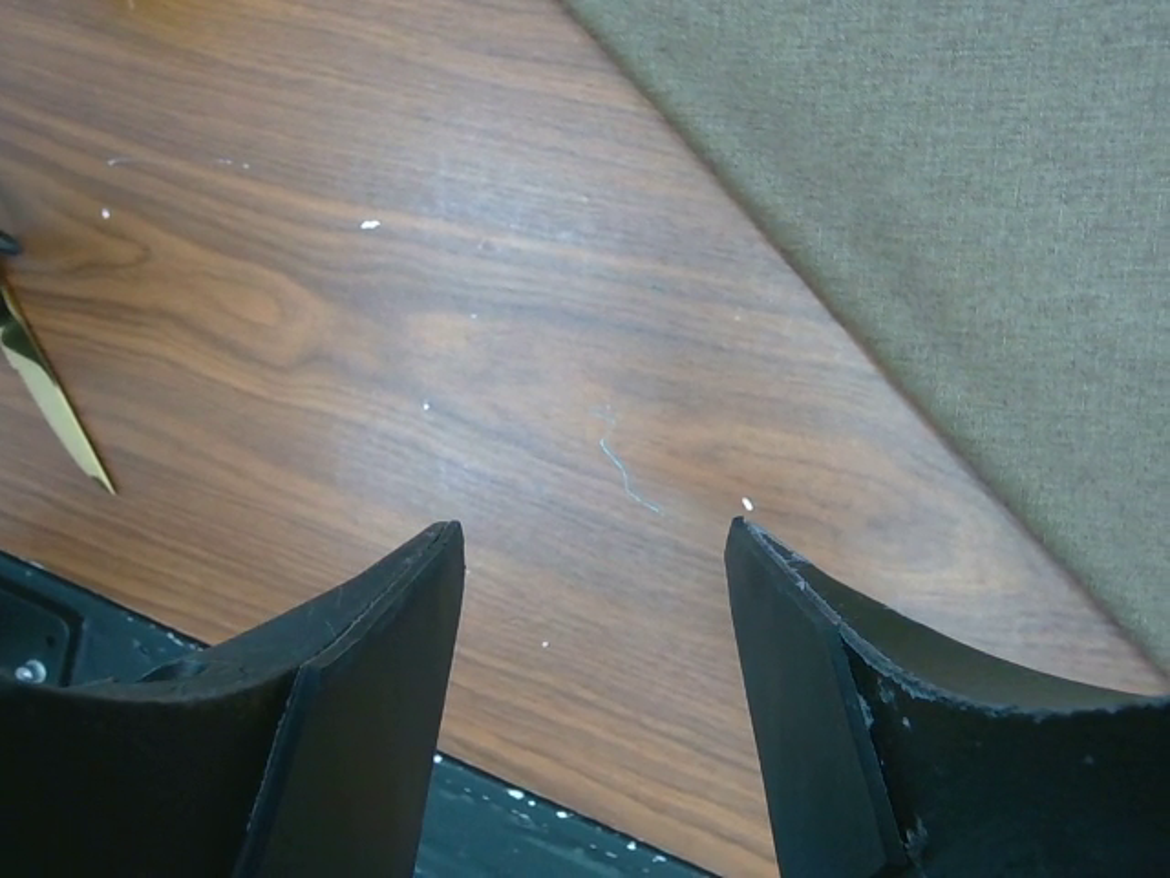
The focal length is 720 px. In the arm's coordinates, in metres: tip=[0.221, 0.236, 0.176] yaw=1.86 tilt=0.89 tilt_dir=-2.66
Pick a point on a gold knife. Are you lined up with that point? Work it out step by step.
Gold knife: at (26, 355)
Spot straight below the gripper: (685, 489)
Gap right in the image ≈ -0.350 m
Gap up in the image ≈ 0.065 m
Image right, in the arm's axes = (cos(yaw), sin(yaw)) = (cos(1.86), sin(1.86)) = (-0.285, 0.958)
Image up, in the arm's axes = (-sin(yaw), cos(yaw)) = (-0.958, -0.285)
Move = gap right × image right + gap up × image up = -0.350 × (-0.285, 0.958) + 0.065 × (-0.958, -0.285) = (0.037, -0.354) m
Target = tip + move = (0.221, 0.236) + (0.037, -0.354) = (0.258, -0.118) m
Length of the move = √(0.037² + (-0.354)²) = 0.356 m
Lined up (within 0.02 m)? 0.356 ≥ 0.02, so no
